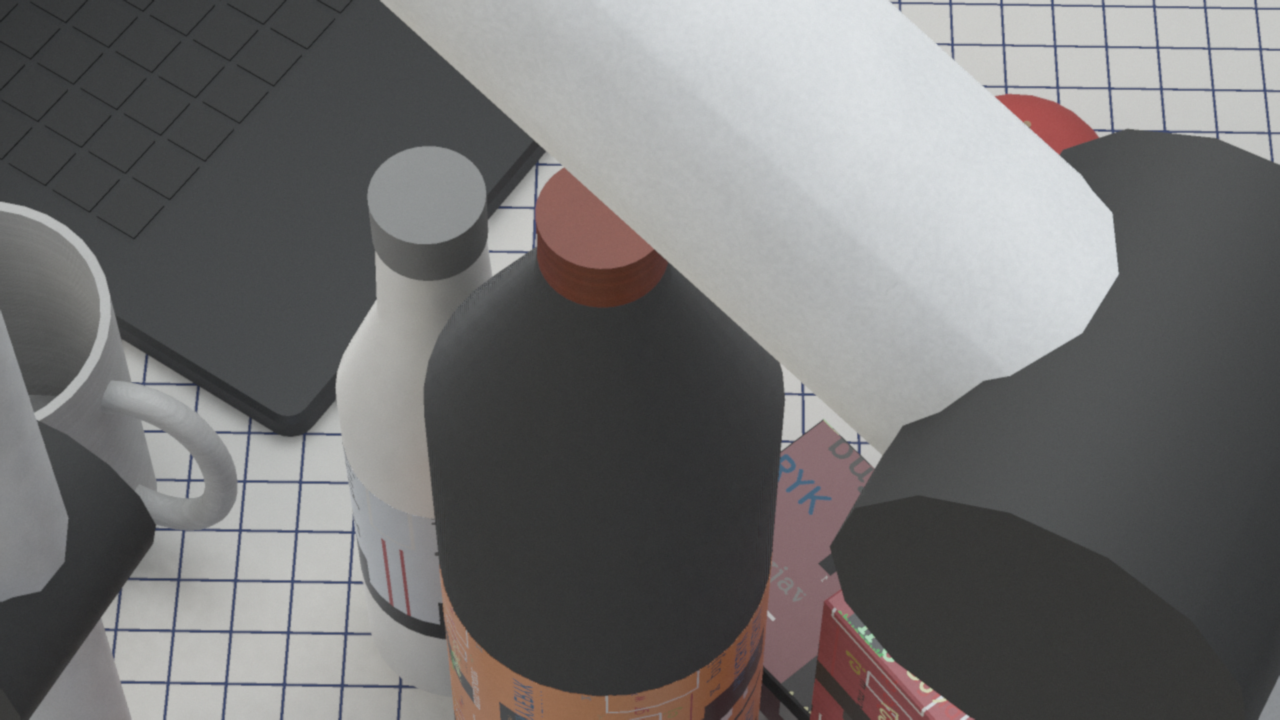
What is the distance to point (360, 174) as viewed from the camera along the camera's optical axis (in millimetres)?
1084

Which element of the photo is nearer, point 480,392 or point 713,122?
point 713,122

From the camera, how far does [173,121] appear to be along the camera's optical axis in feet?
3.590

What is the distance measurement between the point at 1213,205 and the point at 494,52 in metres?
0.089

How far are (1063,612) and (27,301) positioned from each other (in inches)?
26.13

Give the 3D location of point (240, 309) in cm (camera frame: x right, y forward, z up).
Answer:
(-13.1, 105.5, 1.7)

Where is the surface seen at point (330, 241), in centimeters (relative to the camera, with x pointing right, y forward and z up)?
(-10.3, 106.9, 3.9)

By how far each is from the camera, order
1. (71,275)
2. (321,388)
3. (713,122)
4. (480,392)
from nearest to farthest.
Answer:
(713,122)
(480,392)
(71,275)
(321,388)

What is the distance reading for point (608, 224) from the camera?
2.341 feet

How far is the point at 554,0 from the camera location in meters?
0.385

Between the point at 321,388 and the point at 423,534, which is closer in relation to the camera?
the point at 423,534

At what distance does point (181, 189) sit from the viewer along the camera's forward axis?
1.080 m

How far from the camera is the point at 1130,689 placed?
0.388m

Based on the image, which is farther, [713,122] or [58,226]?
[58,226]

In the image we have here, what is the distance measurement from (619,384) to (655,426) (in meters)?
0.015

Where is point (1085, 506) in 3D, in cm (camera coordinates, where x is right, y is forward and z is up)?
(5.1, 36.9, -1.7)

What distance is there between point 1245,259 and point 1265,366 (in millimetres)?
14

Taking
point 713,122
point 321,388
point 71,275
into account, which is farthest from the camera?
point 321,388

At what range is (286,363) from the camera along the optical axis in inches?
41.13

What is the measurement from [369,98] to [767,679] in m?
0.261

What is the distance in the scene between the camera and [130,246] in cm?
106.8

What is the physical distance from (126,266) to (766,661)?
259mm

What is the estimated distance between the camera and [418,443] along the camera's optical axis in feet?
2.857
